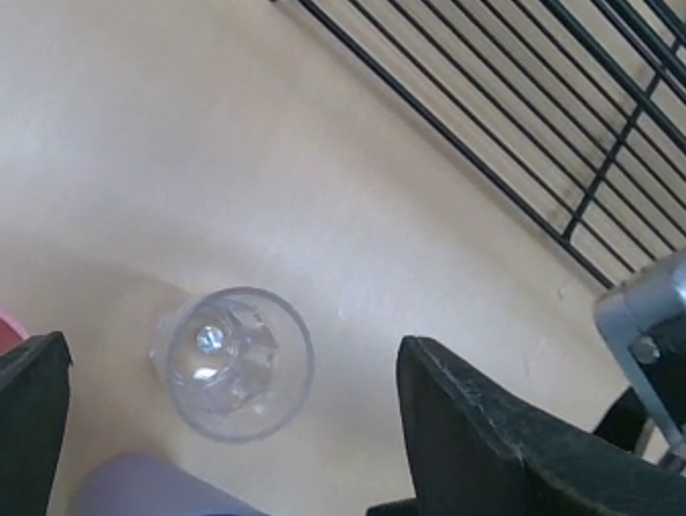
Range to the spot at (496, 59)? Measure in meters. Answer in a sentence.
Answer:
I'd say 0.457 m.
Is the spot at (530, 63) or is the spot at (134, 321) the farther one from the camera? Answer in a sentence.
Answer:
The spot at (530, 63) is deeper.
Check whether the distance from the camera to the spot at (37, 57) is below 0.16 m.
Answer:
no
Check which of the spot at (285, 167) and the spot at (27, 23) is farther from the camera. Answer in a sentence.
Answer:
The spot at (285, 167) sits farther back.
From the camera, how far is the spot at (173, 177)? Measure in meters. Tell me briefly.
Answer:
Estimated at 0.379 m.
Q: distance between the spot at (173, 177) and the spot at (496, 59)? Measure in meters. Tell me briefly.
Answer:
roughly 0.198 m
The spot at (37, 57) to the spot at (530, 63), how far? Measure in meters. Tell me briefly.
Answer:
~0.272 m
